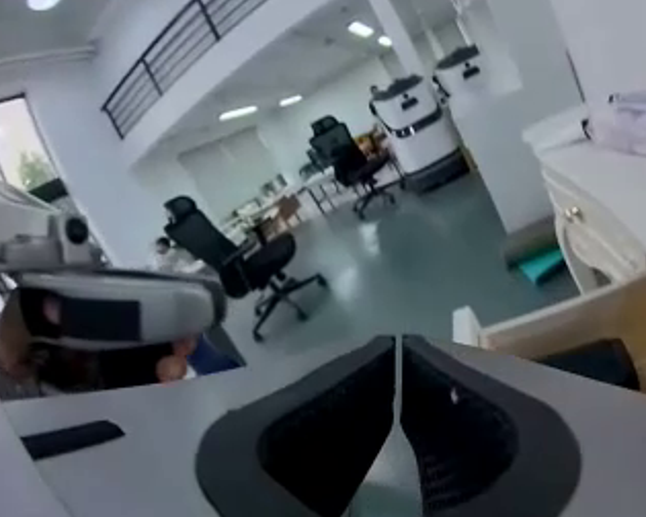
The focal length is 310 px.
depth from camera for the spot at pixel 314,290
(Unit: feet) Tell me briefly. Answer: Estimated at 7.7 feet.
Depth to the spot at pixel 124,74, please. (Unit: feet) Answer in a sentence. Answer: It's roughly 13.8 feet from the lens.
How much farther from the camera is the spot at pixel 400,288 than the spot at pixel 216,337 (feet)? Answer in a sentence. Answer: That's about 2.4 feet.
Which sits further from the lens, the spot at pixel 181,124 or the spot at pixel 534,249? Answer in a sentence. Answer: The farther one is the spot at pixel 181,124.
How far off is the spot at pixel 117,228 from whoever took this picture (feet)? Answer in a sentence. Answer: The camera is 15.4 feet from the spot at pixel 117,228.
